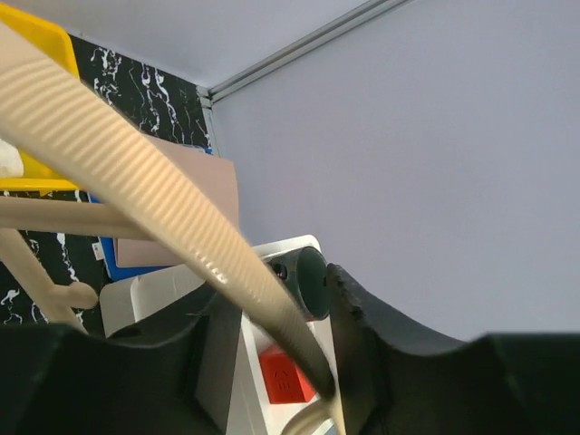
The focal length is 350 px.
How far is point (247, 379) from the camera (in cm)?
41.2
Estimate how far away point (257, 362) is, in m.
0.42
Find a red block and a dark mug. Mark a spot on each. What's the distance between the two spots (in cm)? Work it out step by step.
Red block: at (286, 384), depth ≈ 40.6 cm
Dark mug: at (301, 267), depth ≈ 41.8 cm
Difference in the image plane ≈ 13.5 cm
Depth difference = 41.8 − 40.6 = 1.2 cm
Straight-line distance = √(difference in the image plane² + depth difference²) = √(13.5² + 1.2²) = 13.6 cm
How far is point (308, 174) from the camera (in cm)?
84.6
